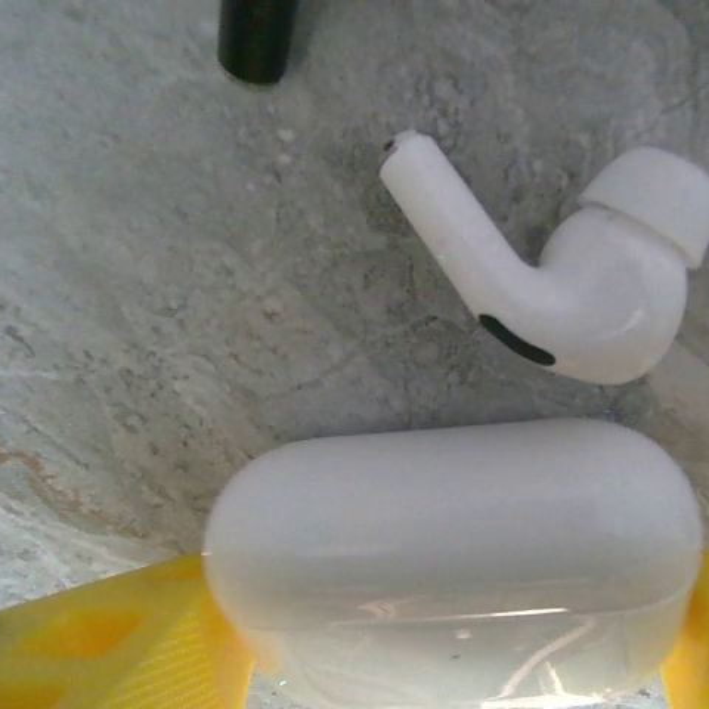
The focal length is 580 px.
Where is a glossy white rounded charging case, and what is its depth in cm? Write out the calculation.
Location: (507, 564)
Edge pixels: (211, 580), (699, 556)
Size in pixels = sqrt((699 - 211)^2 + (580 - 556)^2) = 489 px
Physical size ≈ 5.6 cm
Depth = focal length * physical size / size in pixels = 580 * 5.6 / 489 = 6.6 cm
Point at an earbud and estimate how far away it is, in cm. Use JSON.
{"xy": [593, 313], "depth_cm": 5.5}
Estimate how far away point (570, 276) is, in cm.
5.5
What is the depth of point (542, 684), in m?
0.072
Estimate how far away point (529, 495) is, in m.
0.063
